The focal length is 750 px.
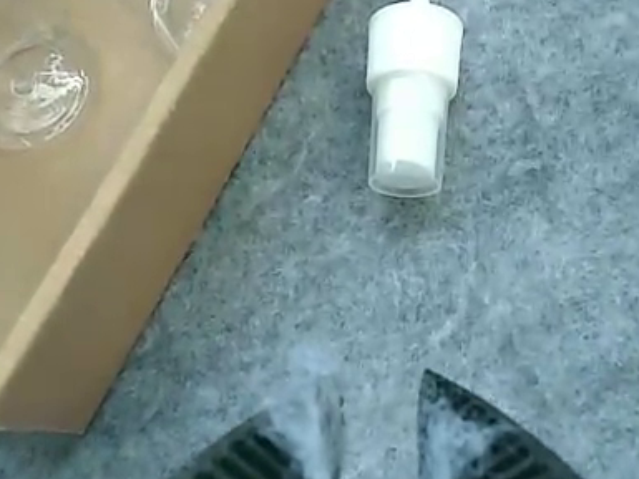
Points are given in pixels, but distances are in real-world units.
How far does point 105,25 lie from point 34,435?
117mm

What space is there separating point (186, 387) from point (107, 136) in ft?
0.247

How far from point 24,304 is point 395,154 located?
0.348 ft

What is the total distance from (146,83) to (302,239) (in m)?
0.067

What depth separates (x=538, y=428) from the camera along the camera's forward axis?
16.2 centimetres

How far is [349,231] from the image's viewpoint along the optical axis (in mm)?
188

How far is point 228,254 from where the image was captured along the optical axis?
0.194m

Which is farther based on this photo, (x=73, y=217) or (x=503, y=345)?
(x=73, y=217)

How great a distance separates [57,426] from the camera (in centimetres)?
17.2

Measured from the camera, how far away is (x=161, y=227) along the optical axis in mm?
177

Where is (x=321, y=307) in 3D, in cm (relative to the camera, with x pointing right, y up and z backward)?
(0.0, -1.7, -18.3)

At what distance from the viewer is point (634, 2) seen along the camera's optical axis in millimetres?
189

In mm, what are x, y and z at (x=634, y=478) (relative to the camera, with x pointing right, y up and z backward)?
(67, -51, -154)

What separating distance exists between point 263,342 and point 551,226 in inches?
2.96

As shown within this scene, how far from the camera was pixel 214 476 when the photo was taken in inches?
3.90

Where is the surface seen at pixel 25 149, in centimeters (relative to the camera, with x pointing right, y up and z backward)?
(-8.2, 2.5, -21.8)

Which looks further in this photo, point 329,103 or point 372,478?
point 329,103

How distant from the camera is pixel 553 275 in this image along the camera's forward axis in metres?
0.172

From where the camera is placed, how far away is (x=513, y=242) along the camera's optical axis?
0.177 meters

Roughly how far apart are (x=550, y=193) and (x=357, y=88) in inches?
2.27
